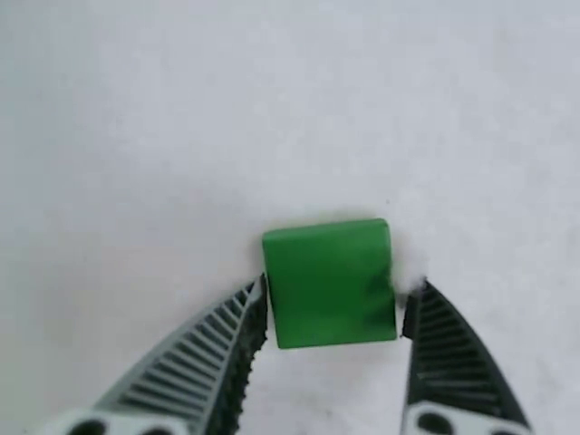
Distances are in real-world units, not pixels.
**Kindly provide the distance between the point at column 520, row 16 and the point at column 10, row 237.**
15.8 cm

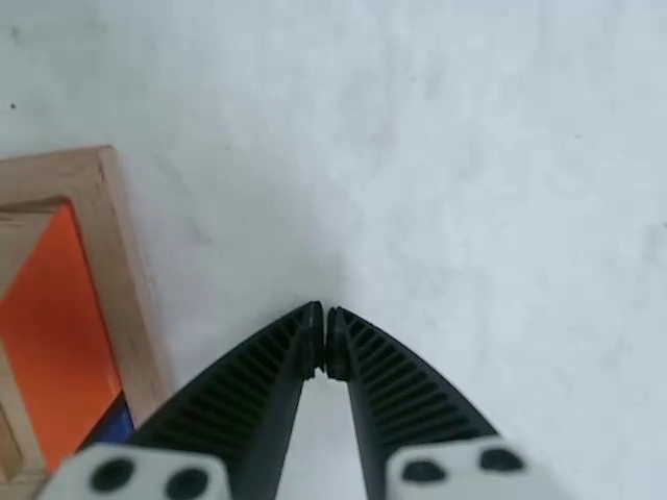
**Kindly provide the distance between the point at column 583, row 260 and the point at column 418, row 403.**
6.3 cm

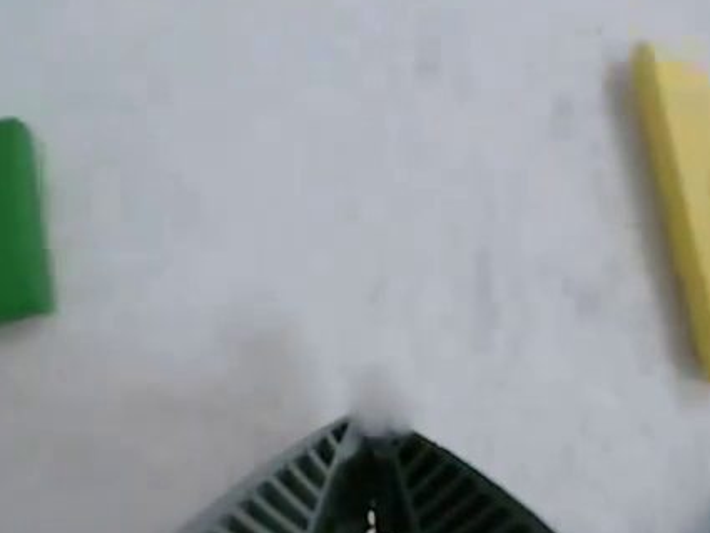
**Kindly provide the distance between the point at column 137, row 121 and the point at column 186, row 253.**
2.8 cm

